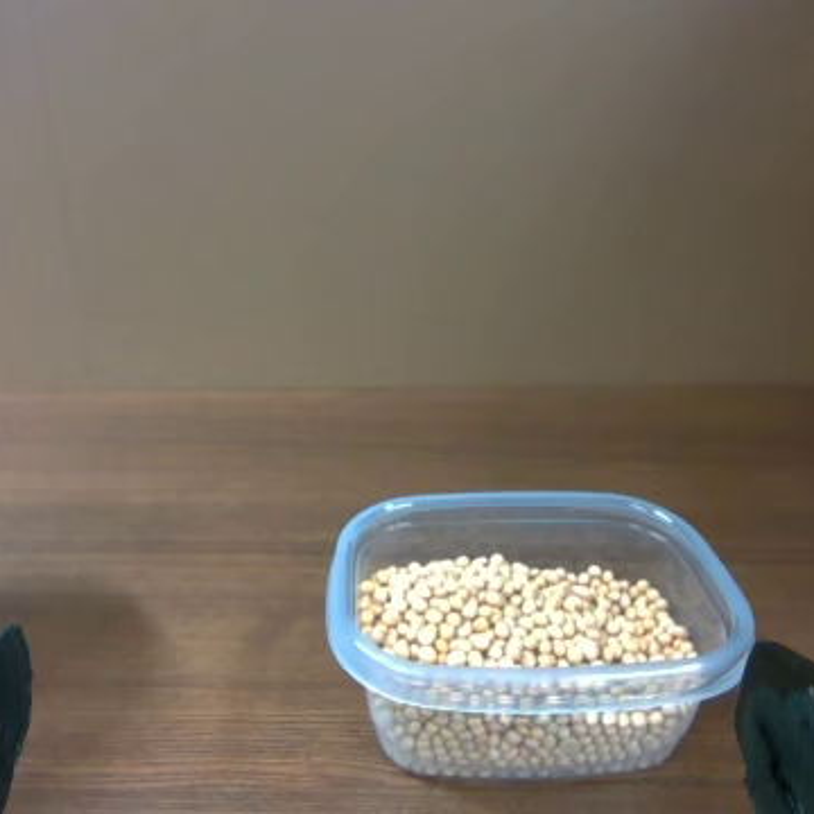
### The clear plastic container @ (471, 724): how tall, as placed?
0.073 meters

